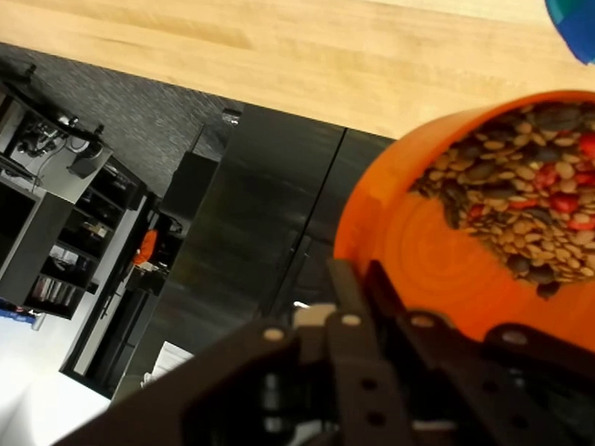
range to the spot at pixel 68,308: 4.2 m
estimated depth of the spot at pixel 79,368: 4.3 m
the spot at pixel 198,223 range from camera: 2.6 m
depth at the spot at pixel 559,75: 0.3 m
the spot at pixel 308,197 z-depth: 2.5 m
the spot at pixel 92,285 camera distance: 4.4 m
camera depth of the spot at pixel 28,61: 3.1 m
